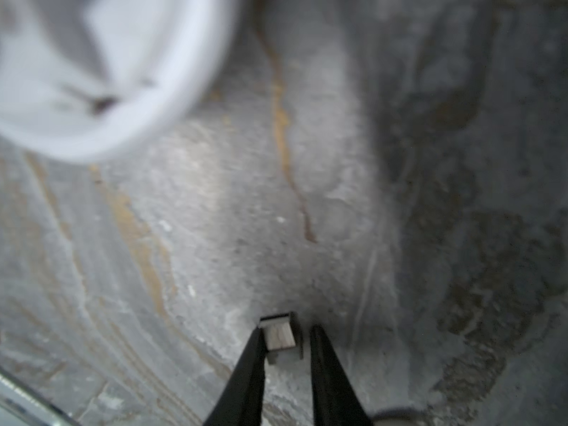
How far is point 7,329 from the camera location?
9.6cm

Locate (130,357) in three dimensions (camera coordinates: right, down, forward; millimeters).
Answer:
(-64, 57, 102)

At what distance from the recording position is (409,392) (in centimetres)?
11.1

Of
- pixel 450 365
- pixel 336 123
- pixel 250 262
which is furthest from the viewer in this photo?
pixel 450 365

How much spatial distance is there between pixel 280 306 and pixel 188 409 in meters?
0.080

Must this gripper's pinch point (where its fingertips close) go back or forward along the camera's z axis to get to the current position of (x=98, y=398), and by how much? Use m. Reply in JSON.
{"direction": "forward", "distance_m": 0.021}

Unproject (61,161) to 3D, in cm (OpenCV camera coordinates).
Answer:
(-6.0, -1.3, 6.6)

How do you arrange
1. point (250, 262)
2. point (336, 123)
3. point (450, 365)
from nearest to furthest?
point (336, 123) → point (250, 262) → point (450, 365)

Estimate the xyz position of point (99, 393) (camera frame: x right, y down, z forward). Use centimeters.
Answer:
(-8.6, 7.9, 11.5)

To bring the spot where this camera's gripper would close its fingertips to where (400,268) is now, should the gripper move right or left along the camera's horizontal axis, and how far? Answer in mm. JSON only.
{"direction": "right", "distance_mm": 37}

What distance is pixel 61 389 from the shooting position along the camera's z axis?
0.114 m

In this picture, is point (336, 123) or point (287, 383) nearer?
point (336, 123)

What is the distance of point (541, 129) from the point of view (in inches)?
2.34

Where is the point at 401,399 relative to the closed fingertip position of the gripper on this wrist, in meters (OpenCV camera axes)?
(0.054, 0.034, 0.018)

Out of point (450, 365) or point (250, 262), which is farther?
point (450, 365)

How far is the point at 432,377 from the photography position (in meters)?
0.106

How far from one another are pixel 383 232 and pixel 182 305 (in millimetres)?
74

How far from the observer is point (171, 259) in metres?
0.080

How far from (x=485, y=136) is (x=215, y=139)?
0.070m

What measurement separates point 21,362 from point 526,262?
0.200m

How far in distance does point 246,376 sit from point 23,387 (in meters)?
0.119

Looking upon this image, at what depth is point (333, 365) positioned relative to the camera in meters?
0.075

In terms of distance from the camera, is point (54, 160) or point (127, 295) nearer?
point (54, 160)

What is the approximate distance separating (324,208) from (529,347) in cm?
10.7

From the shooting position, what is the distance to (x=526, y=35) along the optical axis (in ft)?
0.167

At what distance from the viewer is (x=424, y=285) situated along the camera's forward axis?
83mm

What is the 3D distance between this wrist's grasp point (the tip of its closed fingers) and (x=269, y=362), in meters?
0.013
